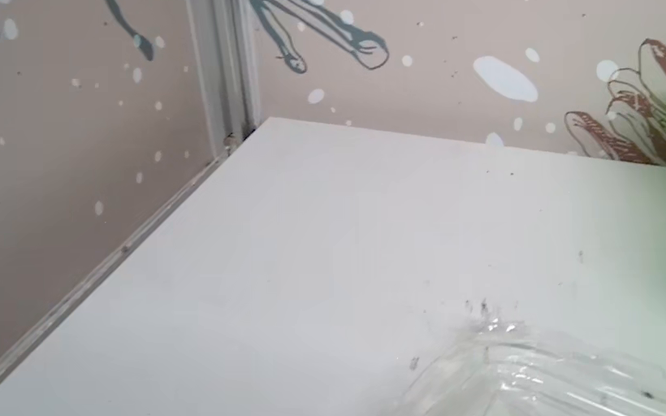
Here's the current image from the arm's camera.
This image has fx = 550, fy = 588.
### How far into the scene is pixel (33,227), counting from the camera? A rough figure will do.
16 in

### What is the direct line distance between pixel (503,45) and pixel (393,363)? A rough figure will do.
13 in

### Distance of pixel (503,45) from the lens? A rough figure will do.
19 in

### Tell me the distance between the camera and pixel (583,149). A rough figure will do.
20 in

